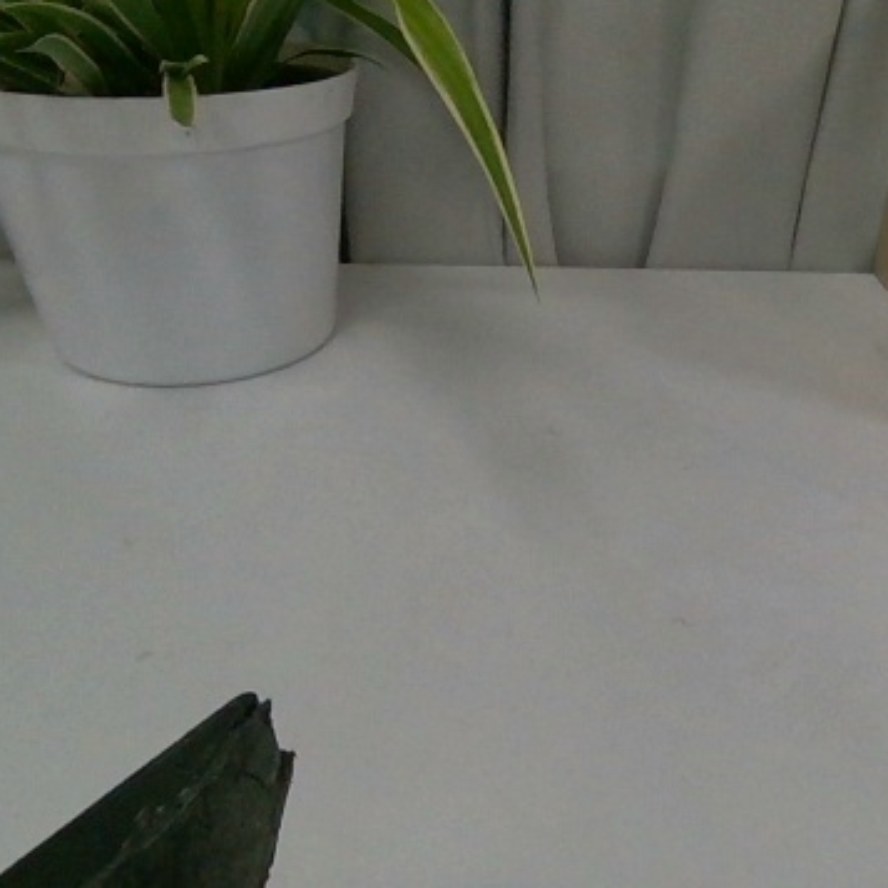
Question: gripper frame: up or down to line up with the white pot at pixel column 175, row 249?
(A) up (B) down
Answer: (B)

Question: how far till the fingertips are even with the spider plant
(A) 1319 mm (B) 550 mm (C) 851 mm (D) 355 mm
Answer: (D)

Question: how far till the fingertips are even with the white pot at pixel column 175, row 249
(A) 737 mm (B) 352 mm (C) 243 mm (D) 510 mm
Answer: (B)

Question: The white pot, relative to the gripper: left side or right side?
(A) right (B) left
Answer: (B)

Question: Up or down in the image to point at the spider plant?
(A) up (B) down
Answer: (A)

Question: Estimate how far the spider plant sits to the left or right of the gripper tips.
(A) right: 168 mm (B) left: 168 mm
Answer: (B)

